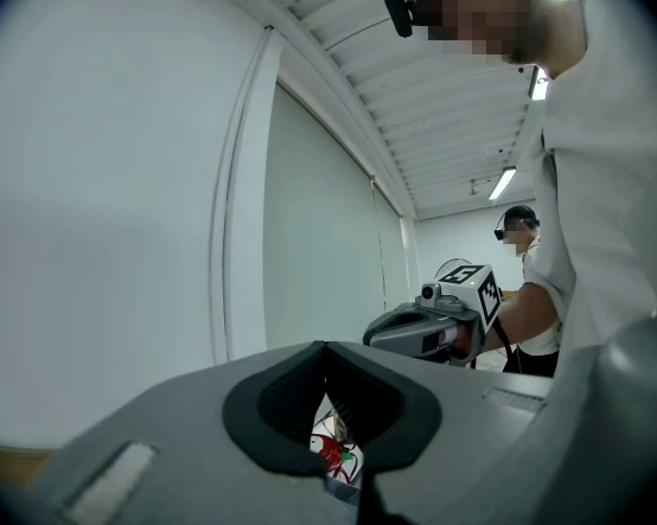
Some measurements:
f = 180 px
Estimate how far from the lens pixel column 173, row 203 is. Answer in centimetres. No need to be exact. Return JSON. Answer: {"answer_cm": 29}
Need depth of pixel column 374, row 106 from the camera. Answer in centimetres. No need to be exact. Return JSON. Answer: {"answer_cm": 138}
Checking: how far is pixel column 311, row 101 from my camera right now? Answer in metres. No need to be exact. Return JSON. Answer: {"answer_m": 1.05}
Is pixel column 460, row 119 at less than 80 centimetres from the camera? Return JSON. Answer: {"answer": false}
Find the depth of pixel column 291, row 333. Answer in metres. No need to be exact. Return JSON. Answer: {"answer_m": 0.78}
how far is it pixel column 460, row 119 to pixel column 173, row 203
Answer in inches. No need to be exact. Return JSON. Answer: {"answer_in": 100}
